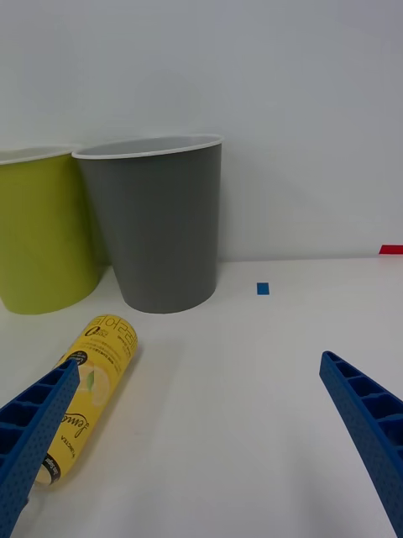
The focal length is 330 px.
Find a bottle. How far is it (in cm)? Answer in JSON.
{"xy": [101, 356], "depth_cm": 32.9}
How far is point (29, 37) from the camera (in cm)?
49.0
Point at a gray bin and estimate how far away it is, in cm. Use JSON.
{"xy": [159, 217], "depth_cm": 40.6}
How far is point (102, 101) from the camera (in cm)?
52.5
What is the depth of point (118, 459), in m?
0.29
